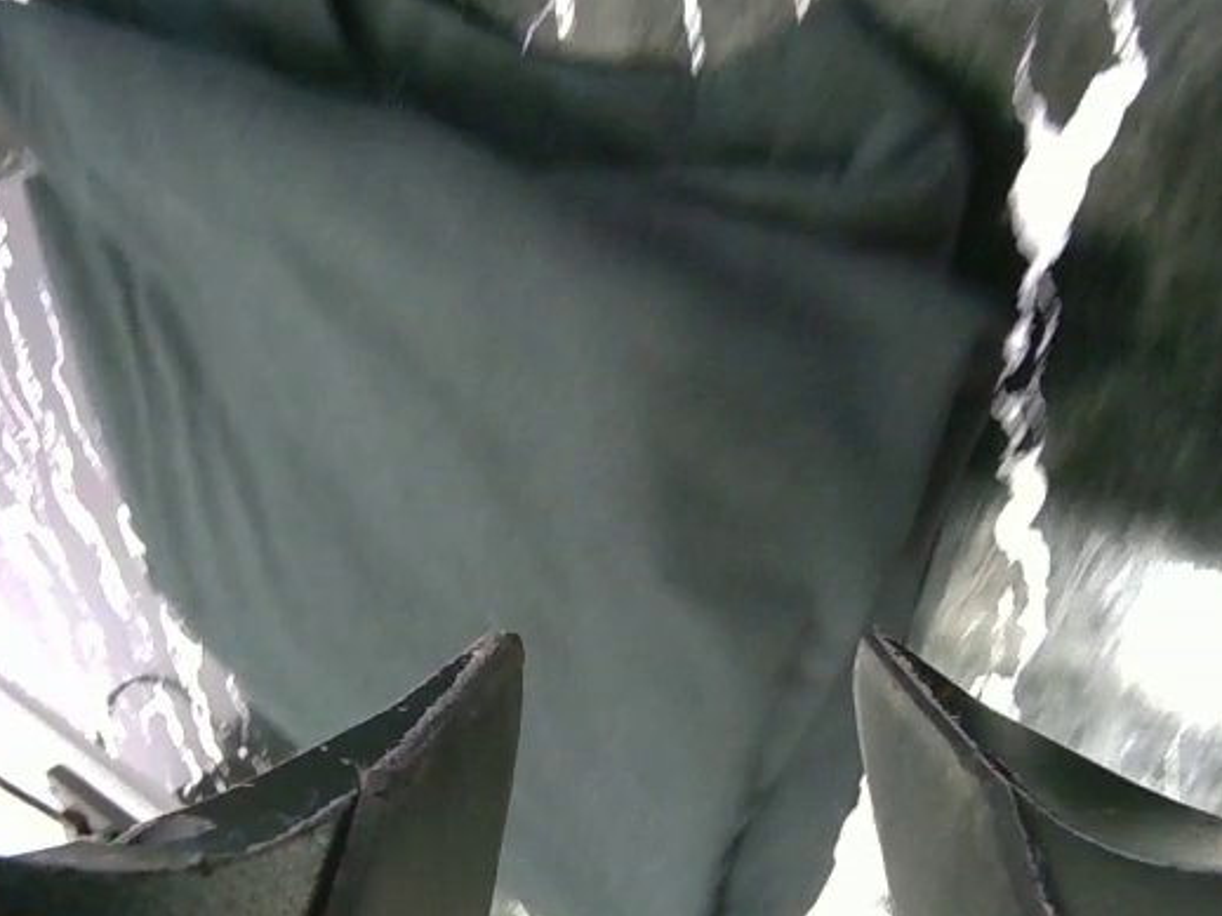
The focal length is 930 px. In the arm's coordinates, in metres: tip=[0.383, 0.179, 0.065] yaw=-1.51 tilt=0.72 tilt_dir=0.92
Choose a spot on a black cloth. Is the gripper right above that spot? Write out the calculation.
Black cloth: pixel (469, 335)
Spot straight below the gripper: (745, 605)
Error right in the image ≈ -0.057 m
Error up in the image ≈ 0.043 m
Image right, in the arm's axes = (cos(yaw), sin(yaw)) = (cos(-1.51), sin(-1.51)) = (0.061, -0.998)
Image up, in the arm's axes = (-sin(yaw), cos(yaw)) = (0.998, 0.061)
Move = error right × image right + error up × image up = -0.057 × (0.061, -0.998) + 0.043 × (0.998, 0.061) = (0.039, 0.060) m
Goal = tip + move = (0.383, 0.179) + (0.039, 0.060) = (0.422, 0.239) m
Distance to move = √(0.039² + 0.060²) = 0.072 m
Lined up (within 0.02 m)? 0.072 ≥ 0.02, so no
